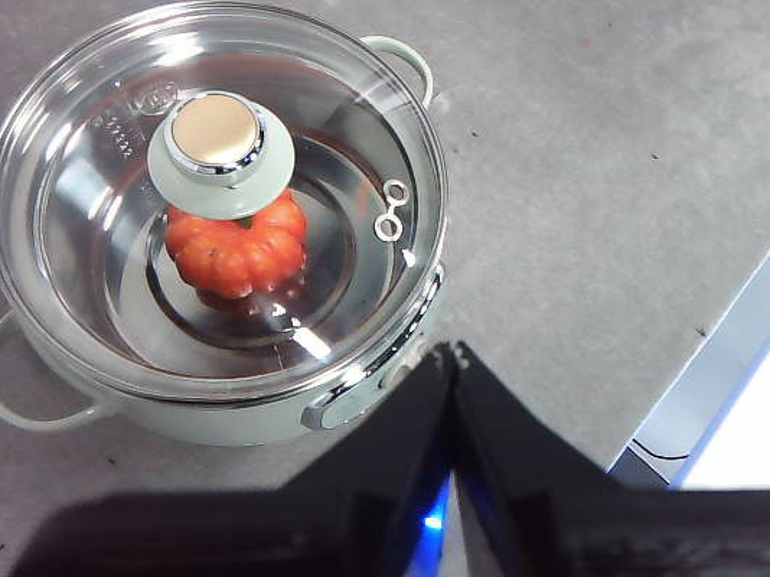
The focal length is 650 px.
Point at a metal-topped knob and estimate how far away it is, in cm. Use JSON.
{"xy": [219, 155], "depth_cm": 31.5}
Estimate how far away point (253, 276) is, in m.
0.397
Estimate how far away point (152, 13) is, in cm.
39.4
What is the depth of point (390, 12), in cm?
60.8
